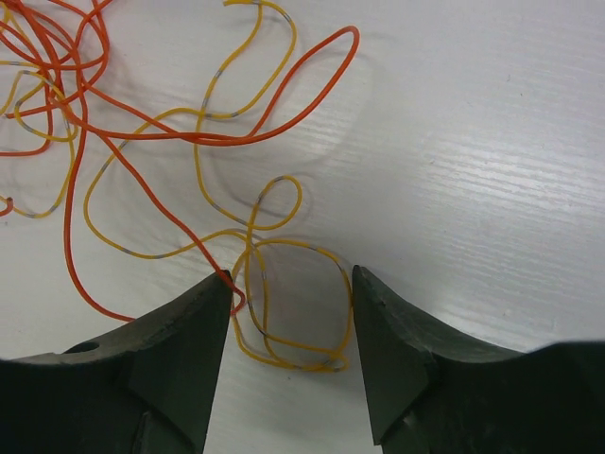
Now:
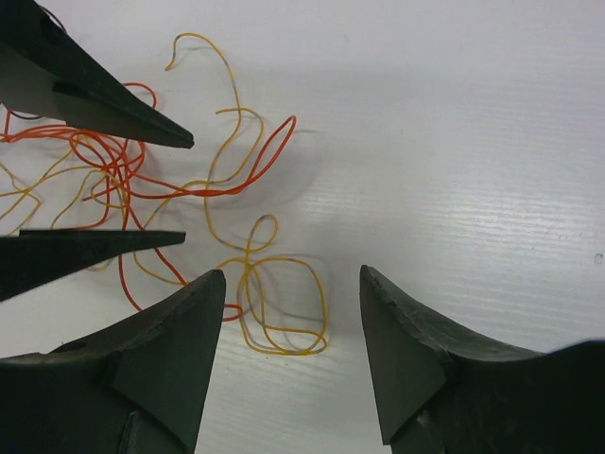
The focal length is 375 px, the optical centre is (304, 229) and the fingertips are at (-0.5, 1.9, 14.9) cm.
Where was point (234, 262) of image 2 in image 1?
[231, 236]
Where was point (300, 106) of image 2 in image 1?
[358, 12]
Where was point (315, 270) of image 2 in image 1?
[344, 268]
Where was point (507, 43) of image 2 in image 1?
out of view
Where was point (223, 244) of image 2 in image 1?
[216, 210]
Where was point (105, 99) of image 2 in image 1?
out of view
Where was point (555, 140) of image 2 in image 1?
out of view
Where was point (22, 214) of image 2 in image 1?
out of view
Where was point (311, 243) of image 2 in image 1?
[345, 226]
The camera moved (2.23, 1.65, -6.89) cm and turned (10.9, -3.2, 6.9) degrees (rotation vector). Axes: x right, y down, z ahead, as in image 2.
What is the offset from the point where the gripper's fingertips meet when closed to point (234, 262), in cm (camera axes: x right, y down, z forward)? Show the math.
In image 1: (231, 236)
Lens distortion: small
Corrected for the turn = (231, 236) rotated by (-10.9, 3.2, -6.9) degrees = (257, 316)
Disparity in y = 316 - 262 = 54 px
Pixels from centre = 316 - 229 = 87 px
Depth = (focal length * move down - pixels from centre * move ahead) / disparity = (375 * 1.65 - 87 * (-6.89)) / 54 = (618.75 - (-599.43)) / 54 = 1218.18 / 54 = 22.6 cm
Right of the camera = (x - centre x) * depth / focal length = (234 - 304) * 22.6 / 375 = -4.2 cm
Down from the camera = (y - centre y) * depth / focal length = (262 - 229) * 22.6 / 375 = 2.0 cm
Offset = (right, down, depth) - fingertips = (-4.2, 2.0, 22.6) - (-0.5, 1.9, 14.9) = (-3.7, 0.1, 7.7) cm
Would the fingertips close on that exact spot? no
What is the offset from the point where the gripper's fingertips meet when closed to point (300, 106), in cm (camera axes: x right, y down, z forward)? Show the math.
In image 1: (358, 12)
Lens distortion: small
Corrected for the turn = (358, 12) rotated by (-10.9, 3.2, -6.9) degrees = (354, 92)
Disparity in x = 354 - 300 = 54 px
Pixels from centre = 354 - 304 = 50 px
Depth = (focal length * move right - pixels from centre * move ahead) / disparity = (375 * 2.23 - 50 * (-6.89)) / 54 = (836.25 - (-344.5)) / 54 = 1180.75 / 54 = 21.9 cm
Right of the camera = (x - centre x) * depth / focal length = (300 - 304) * 21.9 / 375 = -0.2 cm
Down from the camera = (y - centre y) * depth / focal length = (106 - 229) * 21.9 / 375 = -7.2 cm
Offset = (right, down, depth) - fingertips = (-0.2, -7.2, 21.9) - (-0.5, 1.9, 14.9) = (0.3, -9.1, 7.0) cm
Would the fingertips close on that exact spot? no
